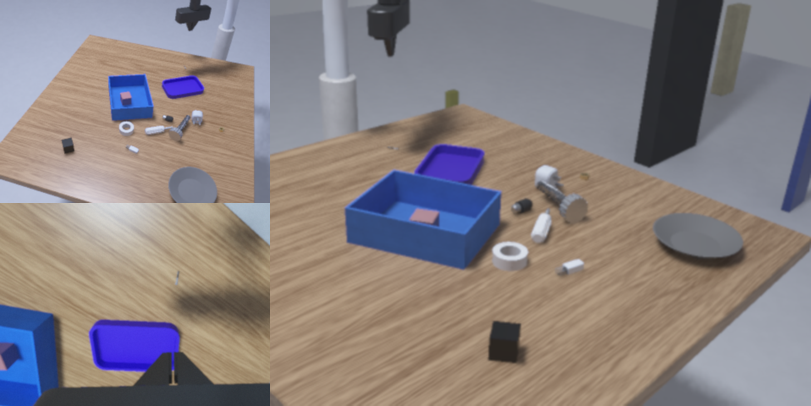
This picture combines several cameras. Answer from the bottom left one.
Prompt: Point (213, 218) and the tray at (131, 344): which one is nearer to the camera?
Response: Point (213, 218).

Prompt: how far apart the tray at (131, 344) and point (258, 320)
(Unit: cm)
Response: 24.5cm.

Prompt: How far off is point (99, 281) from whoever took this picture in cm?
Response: 34.8cm.

